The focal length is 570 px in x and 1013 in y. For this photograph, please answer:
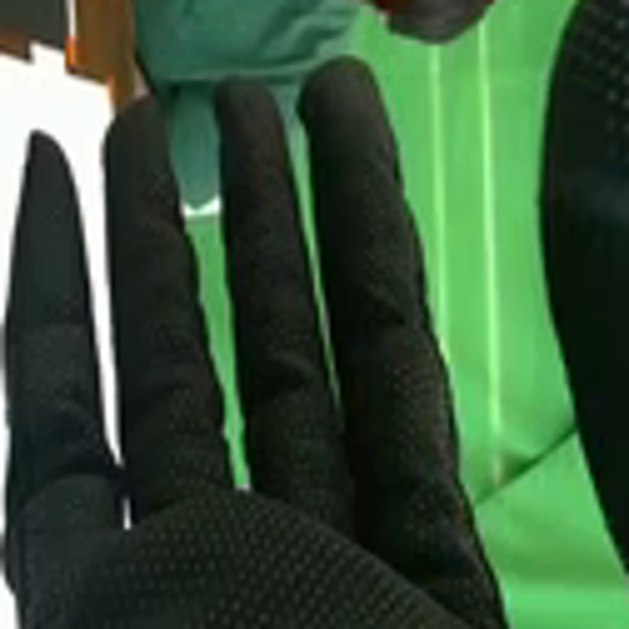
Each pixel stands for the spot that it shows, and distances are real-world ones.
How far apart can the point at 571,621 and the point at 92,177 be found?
4.835 feet

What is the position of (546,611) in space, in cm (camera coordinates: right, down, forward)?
(58.1, 42.0, 153.4)

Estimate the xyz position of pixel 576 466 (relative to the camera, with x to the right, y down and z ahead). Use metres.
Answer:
(0.647, 0.210, 1.504)

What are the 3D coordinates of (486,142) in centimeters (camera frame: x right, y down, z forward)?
(41.1, -23.7, 140.3)

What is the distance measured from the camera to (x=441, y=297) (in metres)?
1.45

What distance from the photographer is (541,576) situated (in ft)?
5.02

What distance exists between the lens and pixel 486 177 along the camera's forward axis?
4.634 feet

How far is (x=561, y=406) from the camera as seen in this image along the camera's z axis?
1.47 metres

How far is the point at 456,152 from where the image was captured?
1.41m

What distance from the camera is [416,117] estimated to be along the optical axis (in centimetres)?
139.9

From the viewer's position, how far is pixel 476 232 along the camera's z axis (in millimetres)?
1428

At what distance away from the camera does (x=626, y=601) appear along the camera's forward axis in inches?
59.90

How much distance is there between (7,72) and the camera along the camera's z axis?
0.951 feet
